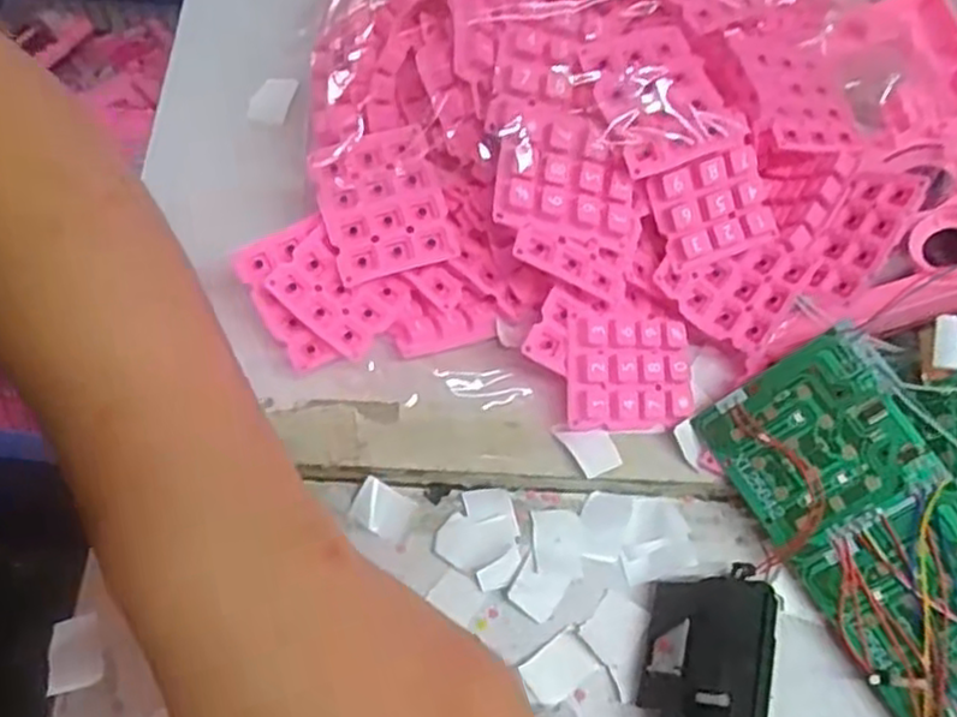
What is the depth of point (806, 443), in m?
0.333
